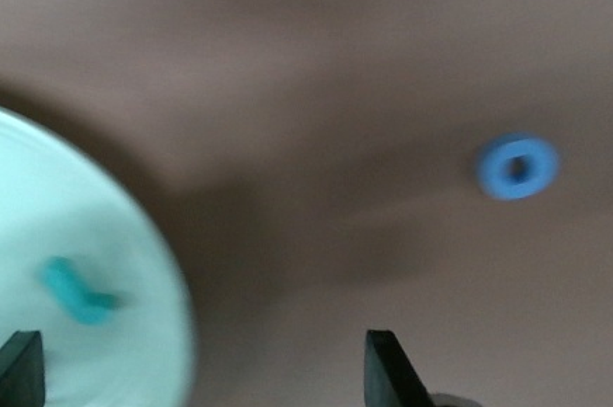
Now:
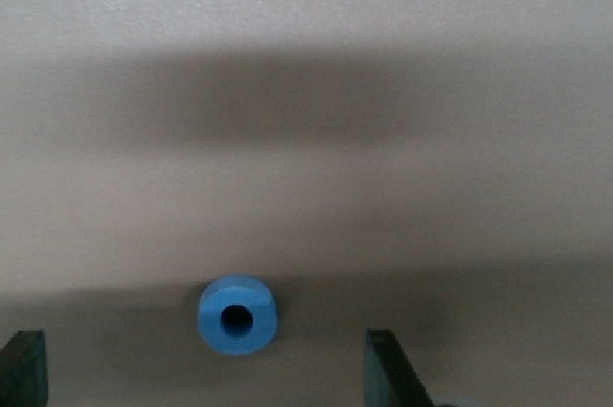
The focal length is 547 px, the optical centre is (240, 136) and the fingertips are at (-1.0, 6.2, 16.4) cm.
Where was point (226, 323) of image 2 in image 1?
[512, 173]
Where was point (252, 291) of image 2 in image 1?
[529, 141]
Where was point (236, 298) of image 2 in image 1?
[514, 151]
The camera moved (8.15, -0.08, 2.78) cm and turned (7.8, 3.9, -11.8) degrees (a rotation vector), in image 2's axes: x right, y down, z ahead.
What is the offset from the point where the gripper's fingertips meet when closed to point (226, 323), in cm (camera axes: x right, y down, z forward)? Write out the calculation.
Match in image 1: (512, 173)
Lens distortion: small
Corrected for the turn = (512, 173) rotated by (-7.8, -3.9, 11.8) degrees = (453, 298)
Disparity in x = 453 - 226 = 227 px
Pixels from centre = 453 - 240 = 213 px
Depth = (focal length × move right - pixels from centre × move ahead) / disparity = (547 × 8.15 - 213 × 2.78) / 227 = (4458.05 - 592.14) / 227 = 3865.91 / 227 = 17.0 cm
Right of the camera = (x - centre x) × depth / focal length = (226 - 240) × 17.0 / 547 = -0.4 cm
Down from the camera = (y - centre y) × depth / focal length = (323 - 136) × 17.0 / 547 = 5.8 cm
Offset = (right, down, depth) - fingertips = (-0.4, 5.8, 17.0) - (-1.0, 6.2, 16.4) = (0.6, -0.4, 0.6) cm
Would closing now pinch that exact spot? maybe
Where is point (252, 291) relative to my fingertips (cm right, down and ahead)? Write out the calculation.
Match in image 1: (529, 141)
Lens distortion: small
Corrected for the turn = (529, 141) rotated by (-7.8, -3.9, 11.8) degrees = (473, 269)
Disparity in x = 473 - 252 = 221 px
Pixels from centre = 473 - 240 = 233 px
Depth = (focal length × move right - pixels from centre × move ahead) / disparity = (547 × 8.15 - 233 × 2.78) / 221 = (4458.05 - 647.74) / 221 = 3810.31 / 221 = 17.2 cm
Right of the camera = (x - centre x) × depth / focal length = (252 - 240) × 17.2 / 547 = 0.4 cm
Down from the camera = (y - centre y) × depth / focal length = (291 - 136) × 17.2 / 547 = 4.9 cm
Offset = (right, down, depth) - fingertips = (0.4, 4.9, 17.2) - (-1.0, 6.2, 16.4) = (1.4, -1.3, 0.8) cm
Would closing now pinch that exact spot? maybe
